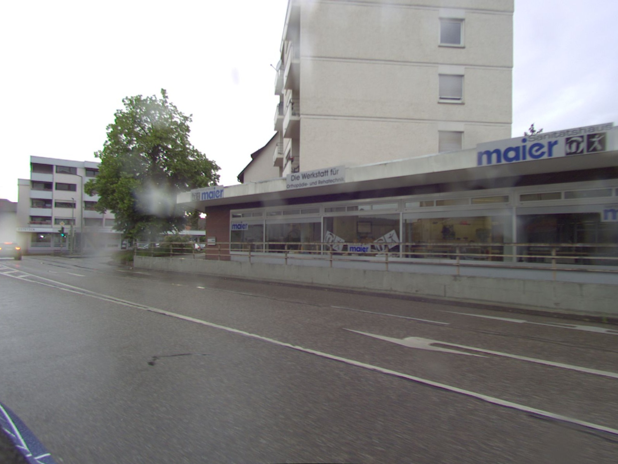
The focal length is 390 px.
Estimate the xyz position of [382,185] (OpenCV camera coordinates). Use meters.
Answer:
(2.66, -1.63, 13.91)

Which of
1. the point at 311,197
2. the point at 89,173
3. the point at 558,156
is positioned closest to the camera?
the point at 558,156

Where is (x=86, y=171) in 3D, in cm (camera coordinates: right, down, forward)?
(-3846, -1013, 6745)

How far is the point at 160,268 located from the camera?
22778mm

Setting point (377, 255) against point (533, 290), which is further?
point (377, 255)

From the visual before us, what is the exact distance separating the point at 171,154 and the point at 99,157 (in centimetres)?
561

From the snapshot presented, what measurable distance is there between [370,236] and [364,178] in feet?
19.6

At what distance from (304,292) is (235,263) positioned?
469cm

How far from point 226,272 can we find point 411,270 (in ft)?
28.8

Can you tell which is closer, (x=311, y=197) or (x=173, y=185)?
(x=311, y=197)

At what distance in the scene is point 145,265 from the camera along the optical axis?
24.0m

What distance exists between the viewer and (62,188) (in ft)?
212

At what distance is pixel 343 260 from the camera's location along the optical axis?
15.7 meters

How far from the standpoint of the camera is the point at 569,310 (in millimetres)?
8855

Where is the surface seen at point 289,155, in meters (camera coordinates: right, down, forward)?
(-1.16, -4.61, 23.80)

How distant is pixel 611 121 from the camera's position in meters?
8.68

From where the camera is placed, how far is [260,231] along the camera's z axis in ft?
76.5

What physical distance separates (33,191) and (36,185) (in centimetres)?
214

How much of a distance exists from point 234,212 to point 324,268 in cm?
683

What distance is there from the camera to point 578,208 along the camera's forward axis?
10229 mm

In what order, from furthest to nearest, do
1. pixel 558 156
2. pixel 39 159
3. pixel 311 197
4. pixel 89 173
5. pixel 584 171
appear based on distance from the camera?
pixel 89 173, pixel 39 159, pixel 311 197, pixel 584 171, pixel 558 156

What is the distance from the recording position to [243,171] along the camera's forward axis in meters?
32.1

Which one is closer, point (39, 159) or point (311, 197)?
point (311, 197)
